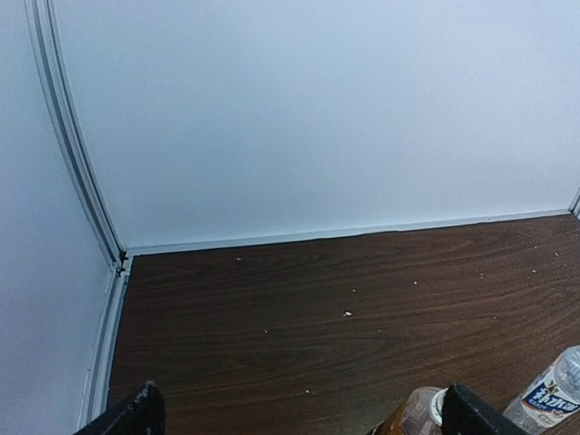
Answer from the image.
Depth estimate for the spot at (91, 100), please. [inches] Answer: 17.2 inches
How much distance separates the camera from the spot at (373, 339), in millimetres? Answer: 455 millimetres
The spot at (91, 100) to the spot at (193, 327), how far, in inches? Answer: 15.0 inches
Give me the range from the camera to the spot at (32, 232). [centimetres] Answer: 34.5 centimetres
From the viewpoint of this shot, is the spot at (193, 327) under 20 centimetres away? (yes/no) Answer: no
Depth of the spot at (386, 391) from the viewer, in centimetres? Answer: 39.0 centimetres
